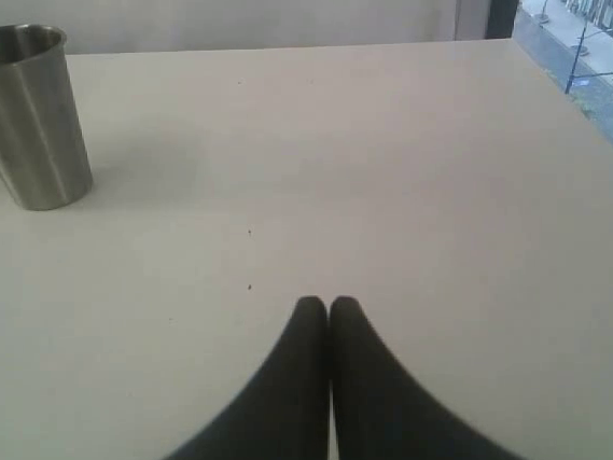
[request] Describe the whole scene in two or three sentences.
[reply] A pale, mostly bare tabletop fills the view, with a metal cup-shaped container standing at the left edge. Two dark gripper fingers reach in from the bottom of the picture. Past the table's right edge there is a bluish area with some thin dark lines.
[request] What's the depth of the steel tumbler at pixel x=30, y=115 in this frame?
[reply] 38.5 cm
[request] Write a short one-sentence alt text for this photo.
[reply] A dark two-fingered gripper over a light tabletop with a silver metal cup off to the left.
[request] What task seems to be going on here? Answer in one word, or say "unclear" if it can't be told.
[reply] Unclear
